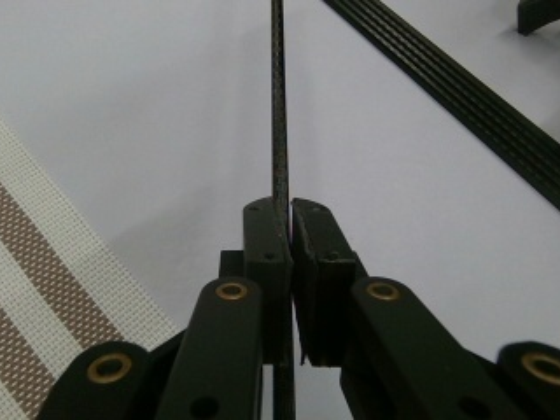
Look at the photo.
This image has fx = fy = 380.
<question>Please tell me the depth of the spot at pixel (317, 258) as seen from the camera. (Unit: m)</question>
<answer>~0.077 metres</answer>
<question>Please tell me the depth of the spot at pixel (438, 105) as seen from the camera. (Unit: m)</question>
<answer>~0.190 metres</answer>
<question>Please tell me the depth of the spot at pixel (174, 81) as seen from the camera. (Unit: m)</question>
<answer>~0.163 metres</answer>
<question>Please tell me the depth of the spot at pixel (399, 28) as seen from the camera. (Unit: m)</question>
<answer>~0.201 metres</answer>
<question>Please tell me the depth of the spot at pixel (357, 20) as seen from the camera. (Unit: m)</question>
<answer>~0.199 metres</answer>
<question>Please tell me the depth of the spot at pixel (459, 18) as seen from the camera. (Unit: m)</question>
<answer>~0.221 metres</answer>
